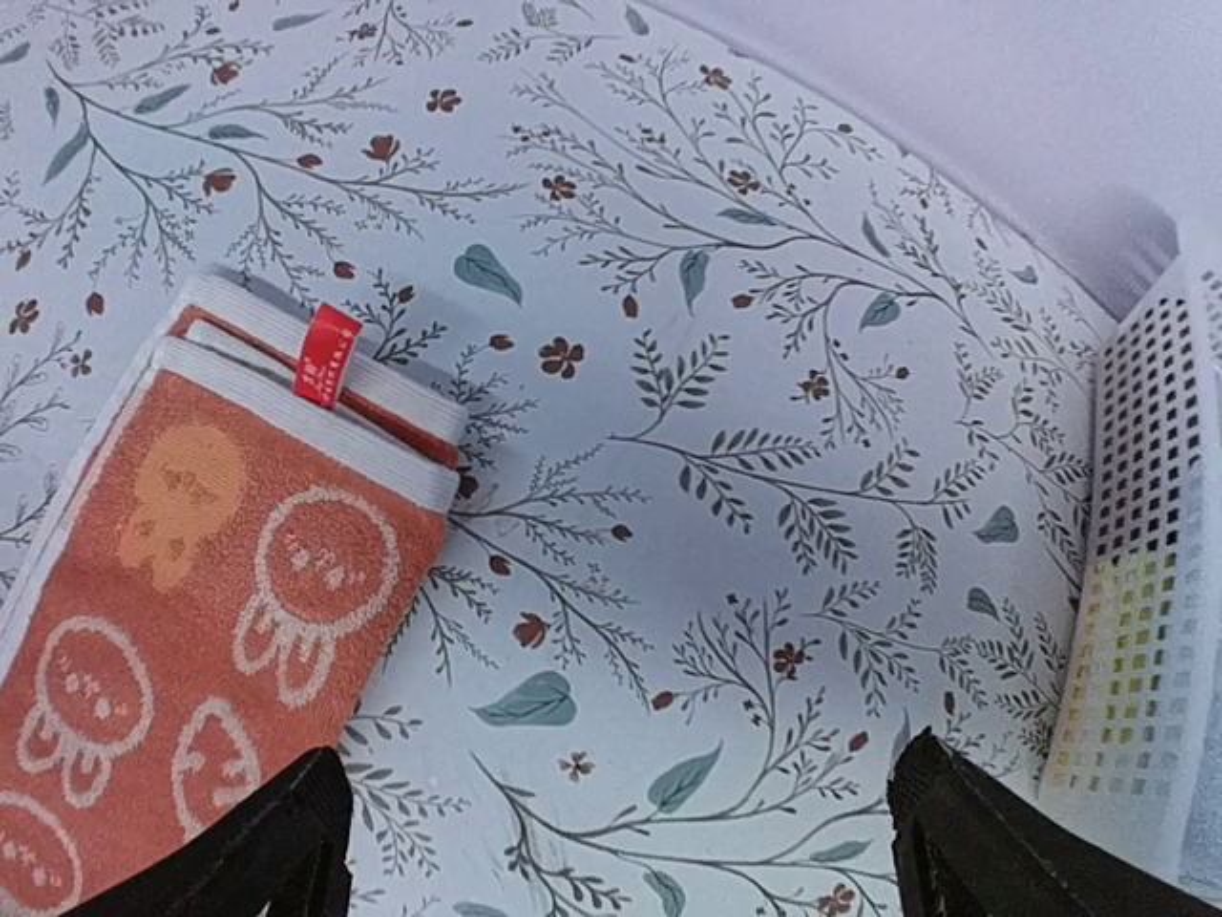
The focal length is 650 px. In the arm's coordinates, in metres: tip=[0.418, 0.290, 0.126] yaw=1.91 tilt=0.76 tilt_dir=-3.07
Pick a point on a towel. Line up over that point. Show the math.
Towel: at (214, 591)
Going straight down, the gripper lands at: (535, 711)
Gap right in the picture ~ -0.107 m
Gap up in the picture ~ 0.034 m
Picture right, in the arm's axes = (cos(yaw), sin(yaw)) = (cos(1.91), sin(1.91)) = (-0.333, 0.943)
Picture up, in the arm's axes = (-sin(yaw), cos(yaw)) = (-0.943, -0.333)
Move = gap right * picture right + gap up * picture up = -0.107 * (-0.333, 0.943) + 0.034 * (-0.943, -0.333) = (0.004, -0.112) m
Target = tip + move = (0.418, 0.290) + (0.004, -0.112) = (0.422, 0.178) m
Length of the move = sqrt(0.004**2 + (-0.112)**2) = 0.112 m
Lined up already (within 0.02 m)? 0.112 >= 0.02, so no
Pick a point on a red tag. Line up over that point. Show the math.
Red tag: at (329, 348)
Going straight down, the gripper lands at: (535, 711)
Gap right in the picture ~ -0.069 m
Gap up in the picture ~ 0.108 m
Picture right, in the arm's axes = (cos(yaw), sin(yaw)) = (cos(1.91), sin(1.91)) = (-0.333, 0.943)
Picture up, in the arm's axes = (-sin(yaw), cos(yaw)) = (-0.943, -0.333)
Move = gap right * picture right + gap up * picture up = -0.069 * (-0.333, 0.943) + 0.108 * (-0.943, -0.333) = (-0.079, -0.101) m
Target = tip + move = (0.418, 0.290) + (-0.079, -0.101) = (0.339, 0.189) m
Length of the move = sqrt((-0.079)**2 + (-0.101)**2) = 0.128 m
Lined up already (within 0.02 m)? 0.128 >= 0.02, so no
